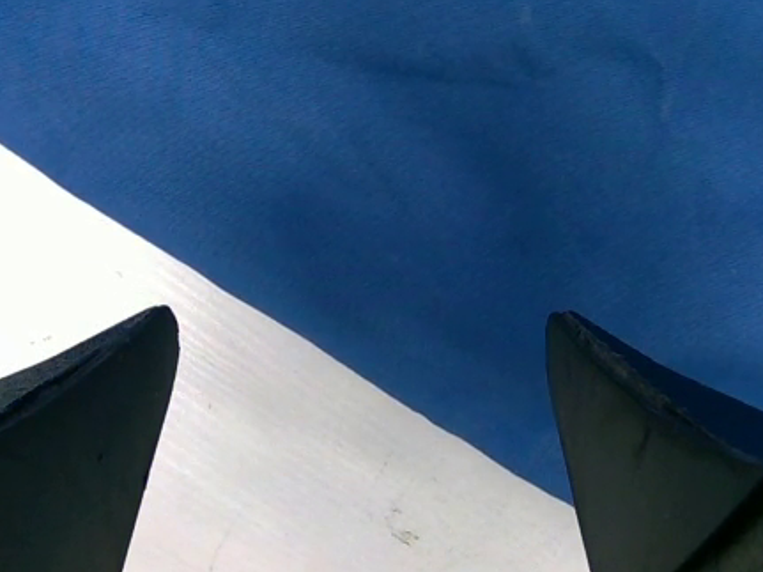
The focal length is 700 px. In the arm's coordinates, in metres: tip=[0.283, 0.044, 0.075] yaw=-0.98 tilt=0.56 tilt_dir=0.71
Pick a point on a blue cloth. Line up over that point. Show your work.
Blue cloth: at (447, 77)
Where the gripper would land: (386, 236)
Gap right in the picture ≈ 0.016 m
Gap up in the picture ≈ 0.046 m
Picture right, in the arm's axes = (cos(yaw), sin(yaw)) = (cos(-0.98), sin(-0.98)) = (0.557, -0.830)
Picture up, in the arm's axes = (-sin(yaw), cos(yaw)) = (0.830, 0.557)
Move = gap right · picture right + gap up · picture up = 0.016 · (0.557, -0.830) + 0.046 · (0.830, 0.557) = (0.047, 0.012) m
New position = tip + move = (0.283, 0.044) + (0.047, 0.012) = (0.330, 0.056) m
Distance to move = √(0.047² + 0.012²) = 0.049 m
Lined up already (within 0.02 m)? 0.049 ≥ 0.02, so no
